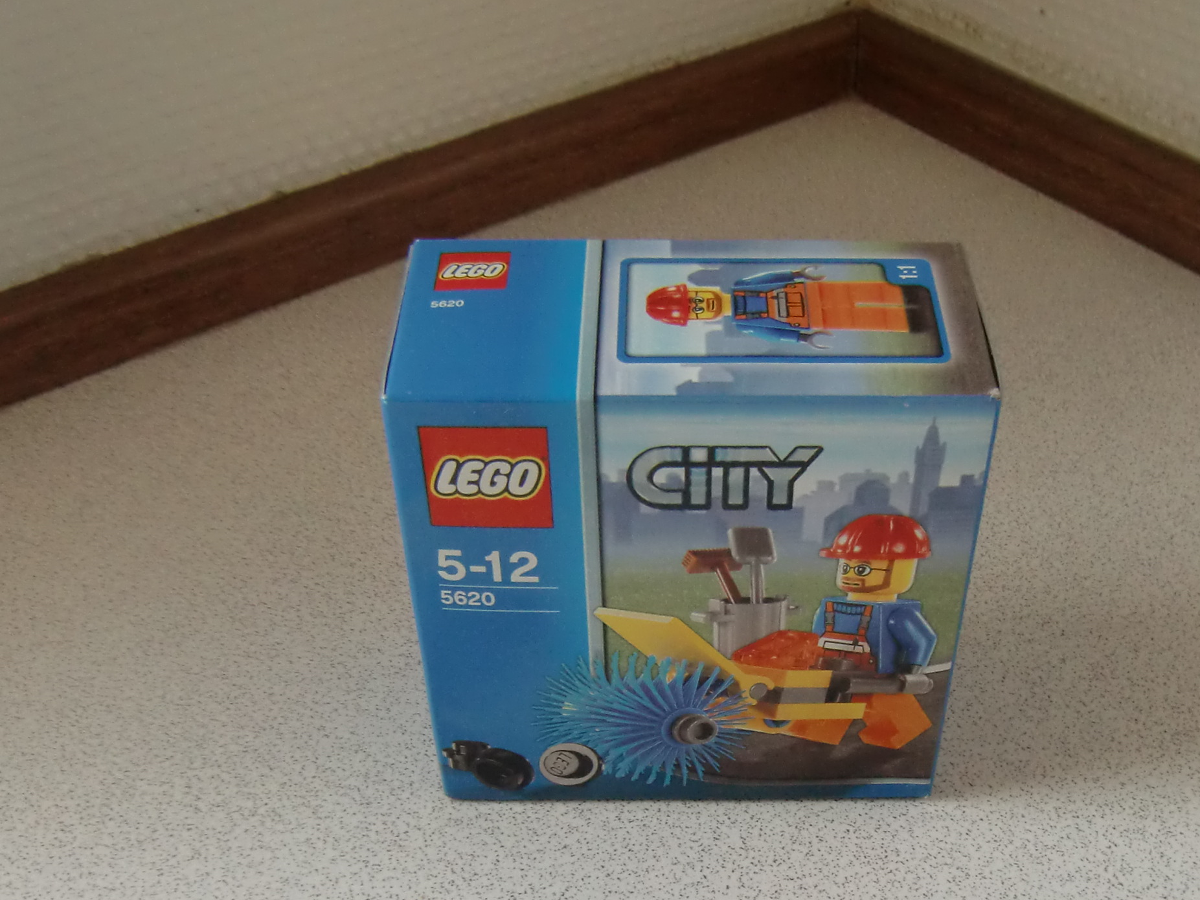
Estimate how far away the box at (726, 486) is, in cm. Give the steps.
Edges: (385, 440), (994, 440)
True size ≈ 11.0 cm
Size in the image = 994 − 385 = 609 px
Focal length ≈ 1460 px
Depth = focal length × true size / size in the image = 1460 × 11.0 / 609 = 26.4 cm
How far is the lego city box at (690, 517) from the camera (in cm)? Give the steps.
Edges: (382, 407), (1001, 407)
True size ≈ 11.2 cm
Size in the image = 1001 − 382 = 619 px
Depth = focal length × true size / size in the image = 1460 × 11.2 / 619 = 26.4 cm
